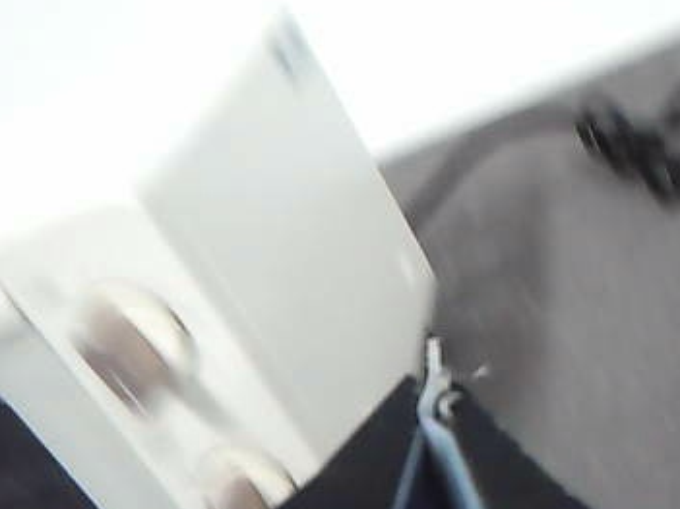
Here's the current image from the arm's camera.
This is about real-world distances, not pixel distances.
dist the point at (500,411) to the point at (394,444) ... 33.9 cm
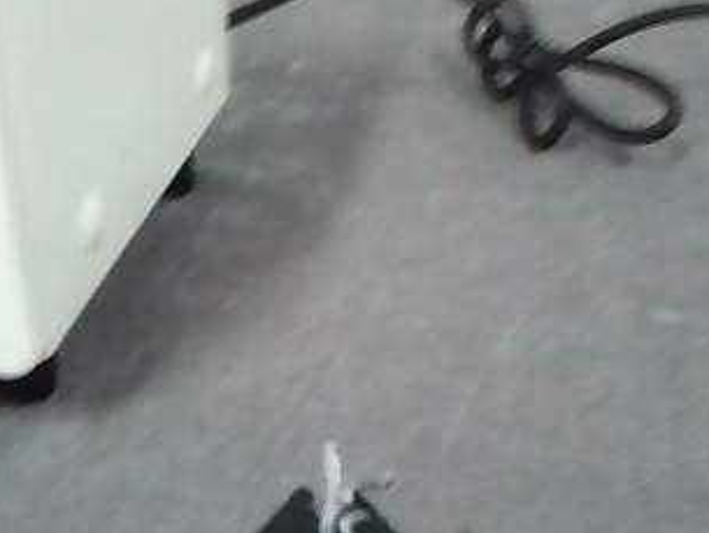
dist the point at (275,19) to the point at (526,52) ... 19.6 cm
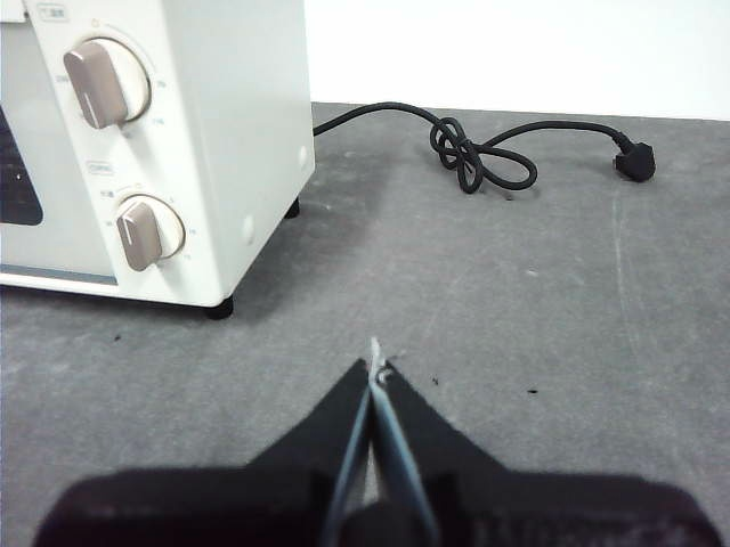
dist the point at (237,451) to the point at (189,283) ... 9.8 cm
